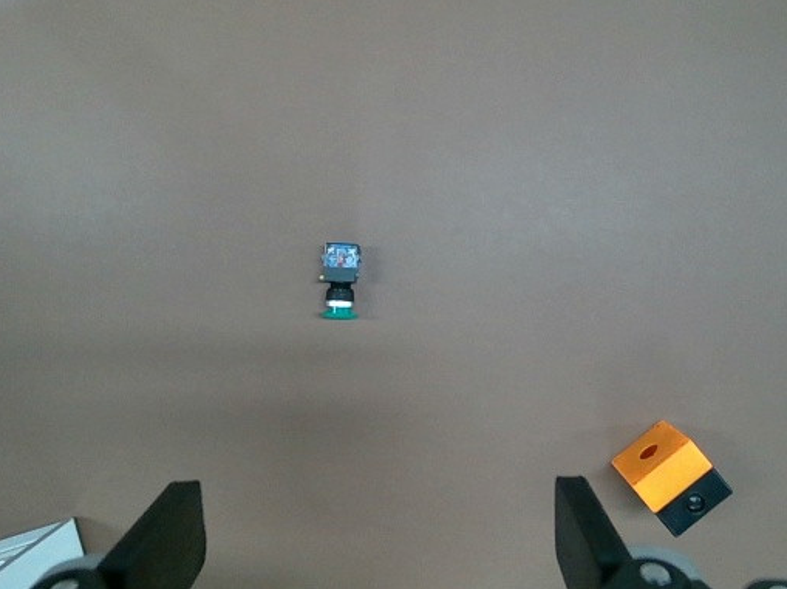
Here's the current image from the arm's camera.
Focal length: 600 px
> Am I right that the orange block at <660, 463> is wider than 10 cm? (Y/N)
N
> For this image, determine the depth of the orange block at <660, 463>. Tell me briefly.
In this image, the depth of the orange block at <660, 463> is roughly 56.5 cm.
